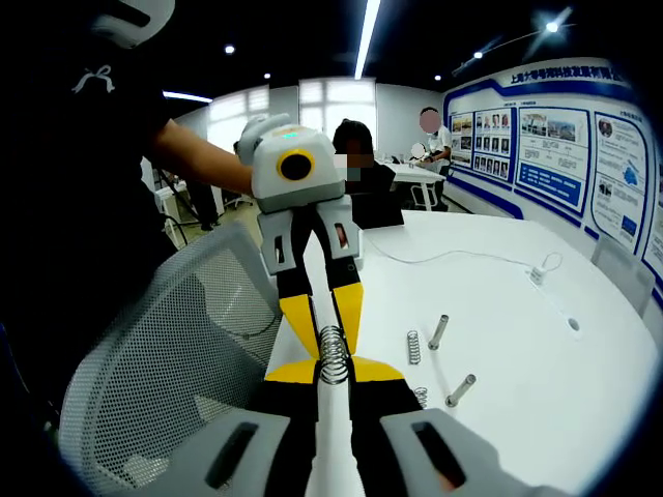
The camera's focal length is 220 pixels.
(1) Which sits in front relative to the camera, the spot at 231,165 or the spot at 379,154?
Solution: the spot at 231,165
(2) Estimate the distance that separates the spot at 231,165 and the spot at 318,159. Roughly is fine.
Solution: 21 cm
(3) Give me the depth of the spot at 227,103. Roughly is fine.
Solution: 362 cm
